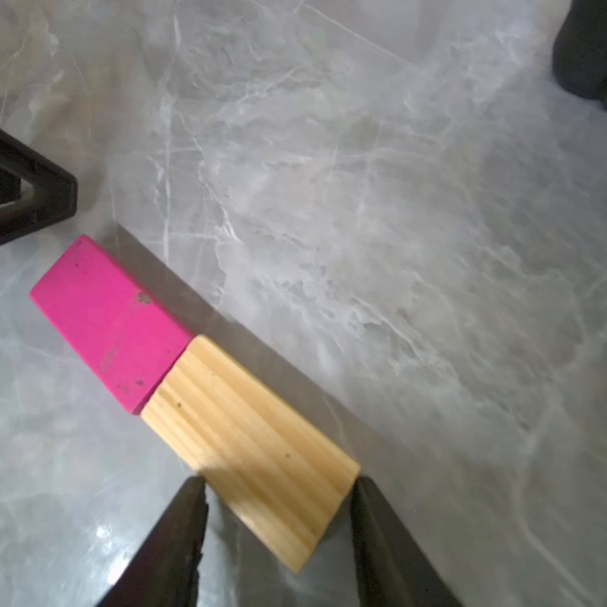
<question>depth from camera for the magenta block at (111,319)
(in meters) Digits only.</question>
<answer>0.112</answer>
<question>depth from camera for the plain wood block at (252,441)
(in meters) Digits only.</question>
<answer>0.093</answer>
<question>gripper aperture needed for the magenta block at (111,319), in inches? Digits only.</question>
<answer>1.1</answer>
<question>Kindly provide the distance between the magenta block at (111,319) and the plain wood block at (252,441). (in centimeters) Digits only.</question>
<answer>5.9</answer>
